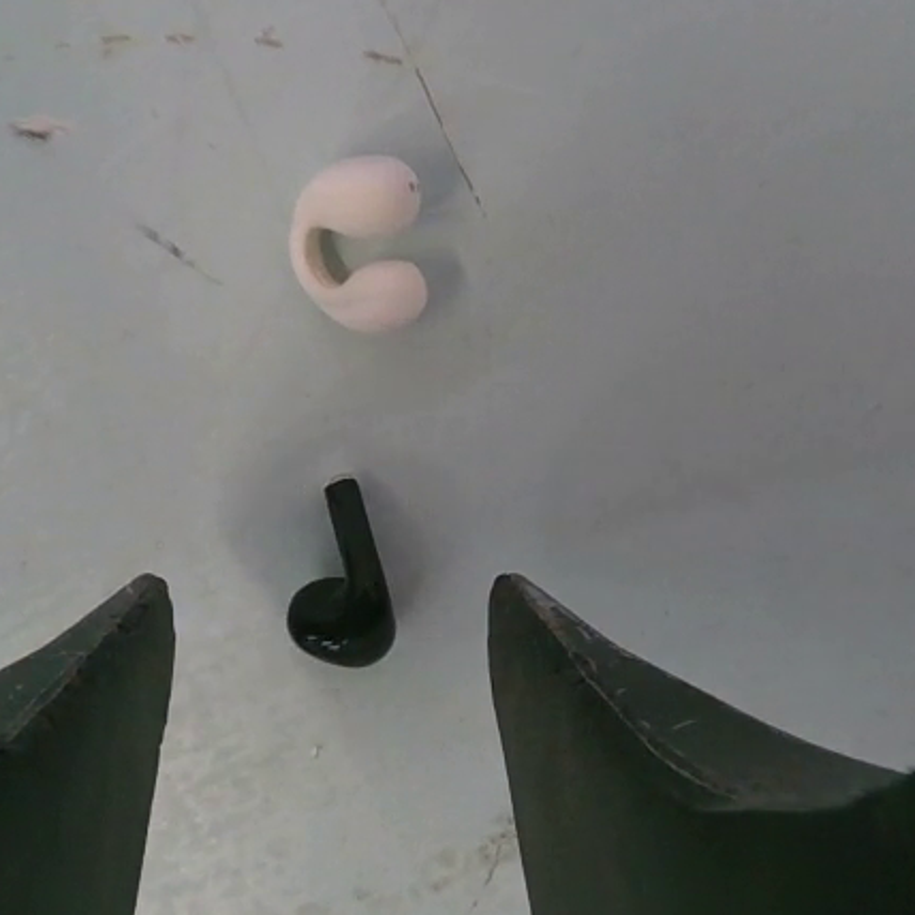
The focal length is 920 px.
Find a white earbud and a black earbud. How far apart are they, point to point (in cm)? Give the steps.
White earbud: at (364, 199), depth ≈ 14.1 cm
Black earbud: at (338, 621), depth ≈ 15.6 cm
Gap across the image ≈ 6.7 cm
Depth gap = 15.6 - 14.1 = 1.5 cm
Total distance = sqrt(gap across the image^2 + depth gap^2) = sqrt(6.7^2 + 1.5^2) = 6.9 cm
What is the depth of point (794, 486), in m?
0.148
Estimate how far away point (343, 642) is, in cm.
15.6
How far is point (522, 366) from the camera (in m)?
0.152
